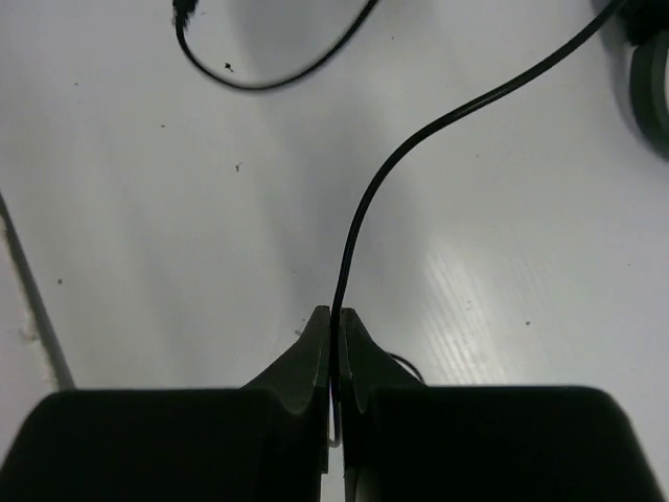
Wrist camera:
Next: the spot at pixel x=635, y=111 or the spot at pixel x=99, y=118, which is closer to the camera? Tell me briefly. Looks like the spot at pixel x=635, y=111.
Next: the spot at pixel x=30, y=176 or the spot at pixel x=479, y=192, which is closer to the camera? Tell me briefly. Looks like the spot at pixel x=479, y=192.
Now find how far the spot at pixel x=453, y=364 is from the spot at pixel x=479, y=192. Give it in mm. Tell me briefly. Somewhere around 116 millimeters.
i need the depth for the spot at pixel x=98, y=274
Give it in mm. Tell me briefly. Roughly 311 millimeters.
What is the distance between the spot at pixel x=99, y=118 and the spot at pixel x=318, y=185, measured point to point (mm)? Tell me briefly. It comes to 178 millimeters.
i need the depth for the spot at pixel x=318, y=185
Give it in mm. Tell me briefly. Roughly 287 millimeters.
